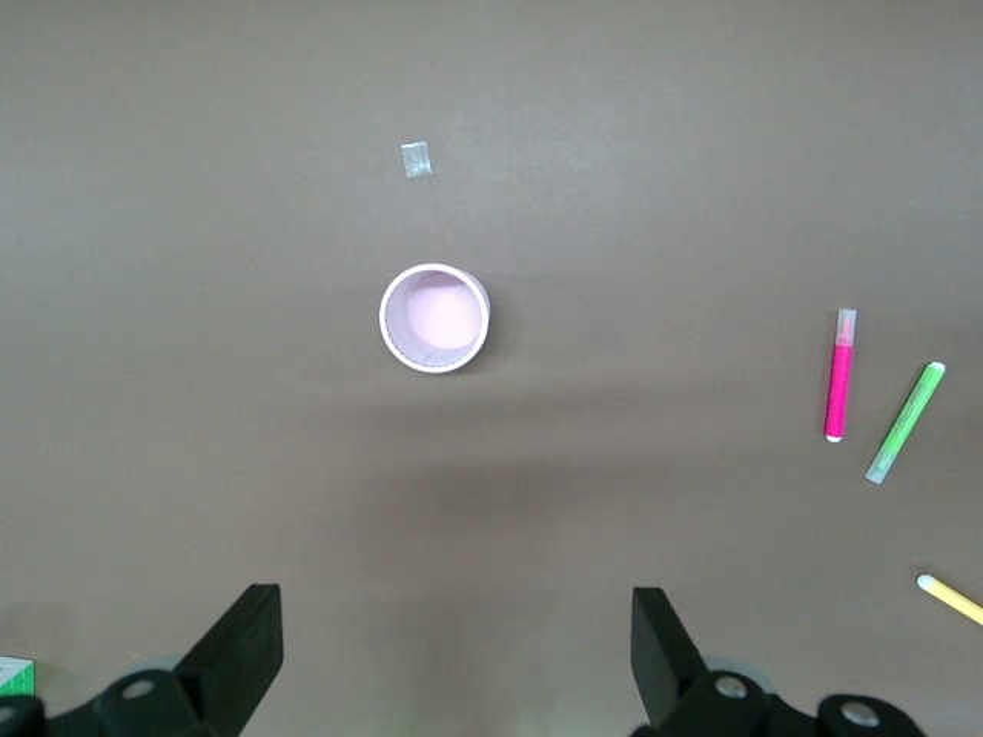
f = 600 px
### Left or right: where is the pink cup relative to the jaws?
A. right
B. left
B.

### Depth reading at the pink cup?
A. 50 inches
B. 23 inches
B.

